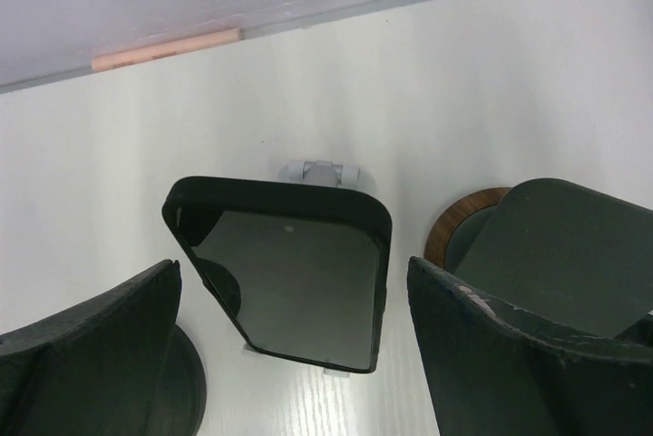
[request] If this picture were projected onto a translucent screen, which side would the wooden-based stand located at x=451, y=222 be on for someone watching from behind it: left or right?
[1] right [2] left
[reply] [2]
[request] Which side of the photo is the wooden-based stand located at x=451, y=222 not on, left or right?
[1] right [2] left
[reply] [2]
